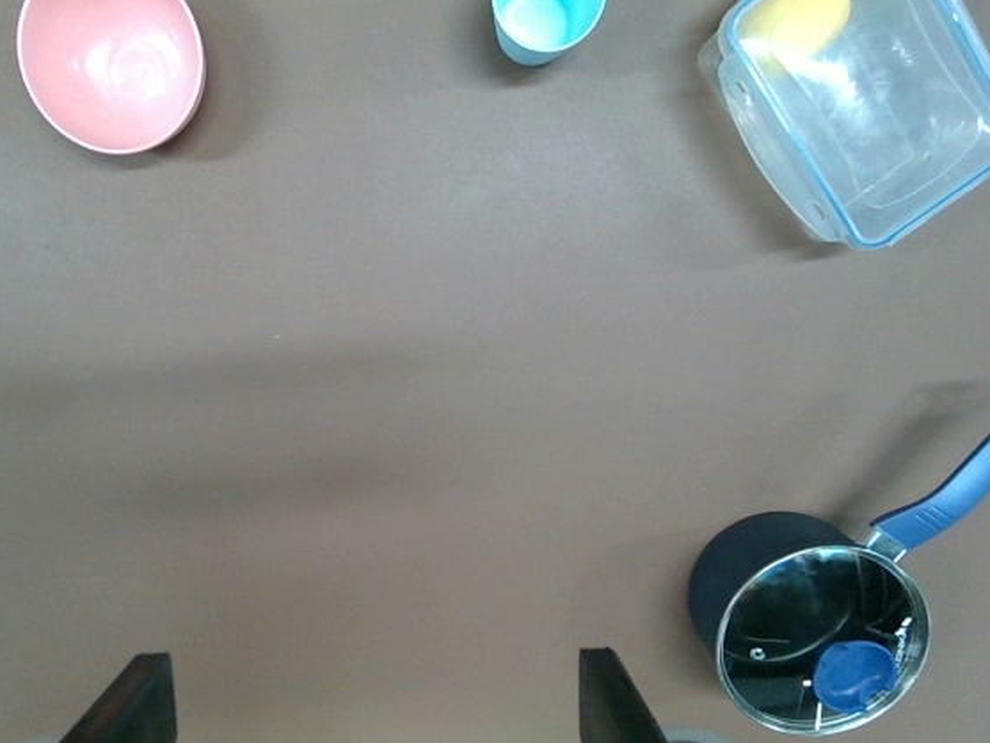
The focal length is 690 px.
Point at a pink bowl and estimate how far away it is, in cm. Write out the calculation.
Location: (111, 50)
Edges: (20, 66), (203, 66)
Size in pixels = 203 - 20 = 183 px
Physical size ≈ 13.1 cm
Distance from the camera = focal length · physical size / size in pixels = 690 · 13.1 / 183 = 49.4 cm
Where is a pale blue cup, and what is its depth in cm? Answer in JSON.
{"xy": [546, 15], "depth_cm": 52.1}
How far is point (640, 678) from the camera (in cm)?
65.7
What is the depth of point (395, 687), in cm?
66.5
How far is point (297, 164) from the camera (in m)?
0.555
